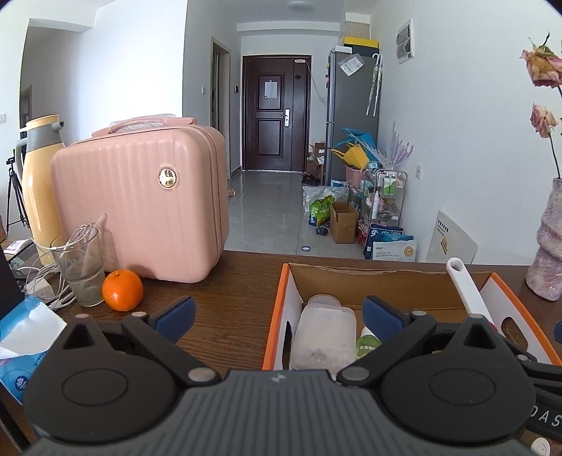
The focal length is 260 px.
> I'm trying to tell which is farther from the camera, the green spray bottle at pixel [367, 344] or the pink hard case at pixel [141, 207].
The pink hard case.
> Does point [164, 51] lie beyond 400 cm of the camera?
No.
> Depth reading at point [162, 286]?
39 cm.
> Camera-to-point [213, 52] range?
285 cm.
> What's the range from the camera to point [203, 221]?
35 cm.
